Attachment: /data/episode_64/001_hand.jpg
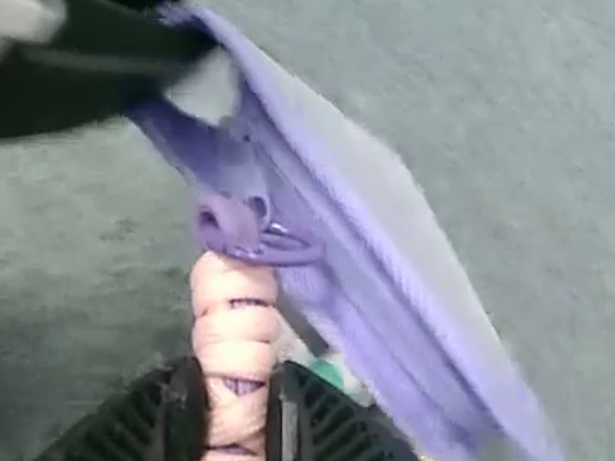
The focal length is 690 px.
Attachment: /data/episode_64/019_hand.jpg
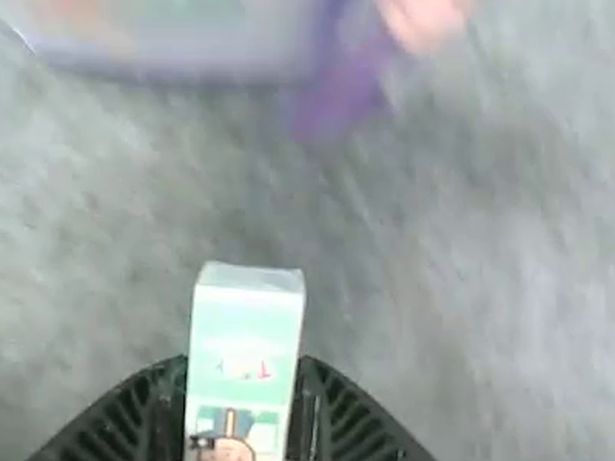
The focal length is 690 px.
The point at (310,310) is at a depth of 10.2 in.
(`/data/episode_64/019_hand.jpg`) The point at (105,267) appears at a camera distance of 10.3 in.
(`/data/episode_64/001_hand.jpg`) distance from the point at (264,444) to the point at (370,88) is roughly 11.5 in
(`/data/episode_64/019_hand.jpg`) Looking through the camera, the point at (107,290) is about 10.2 in away.
